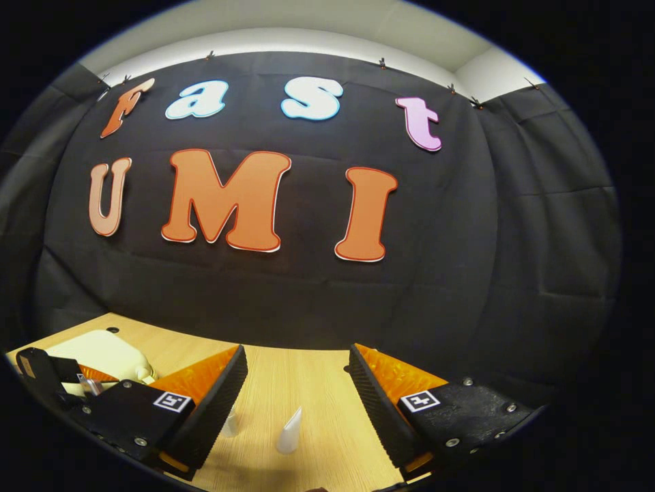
Does the surface at [398, 211] lie beyond 90 cm of the camera? Yes or no?
Answer:
no
What depth does the camera see the surface at [388, 249] at?
Answer:
63.7 cm
Taking 24 cm as the threshold, is the surface at [179, 281] beyond it from the camera? Yes or no?
Answer:
yes
What's the distance from my viewpoint to the surface at [278, 262]?
Answer:
57.4 cm
how about the surface at [396, 144], is it farther than 100 cm from the camera
Yes or no?
Answer:
no
Tell me the distance from the viewpoint to the surface at [453, 199].
Answer:
66.5 cm
What is the depth value of the surface at [154, 150]?
Answer:
45.5 cm
What is the distance between the surface at [396, 144] and the surface at [278, 262], measured point to point?
Answer:
54.5 cm
